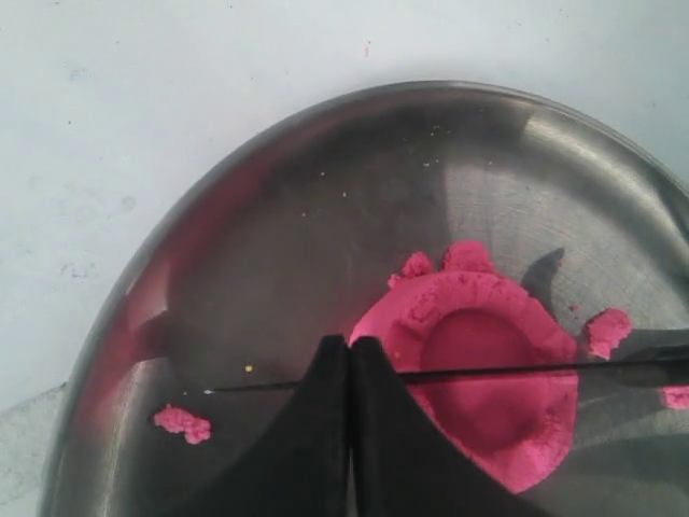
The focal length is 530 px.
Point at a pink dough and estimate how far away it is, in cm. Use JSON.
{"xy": [173, 419], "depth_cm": 14.3}
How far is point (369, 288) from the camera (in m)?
0.173
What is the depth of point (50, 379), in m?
0.136
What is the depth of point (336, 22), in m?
0.195
